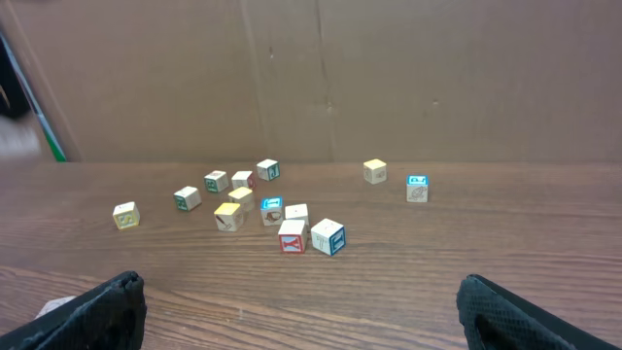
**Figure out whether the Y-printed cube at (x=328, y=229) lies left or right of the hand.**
right

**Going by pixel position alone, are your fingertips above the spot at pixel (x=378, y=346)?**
yes

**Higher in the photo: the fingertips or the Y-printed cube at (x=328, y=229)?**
the Y-printed cube at (x=328, y=229)

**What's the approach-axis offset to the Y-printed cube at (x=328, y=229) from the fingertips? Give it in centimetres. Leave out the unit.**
25.2

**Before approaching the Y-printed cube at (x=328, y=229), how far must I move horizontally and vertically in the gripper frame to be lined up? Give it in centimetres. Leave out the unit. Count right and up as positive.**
[2.4, -15.2]

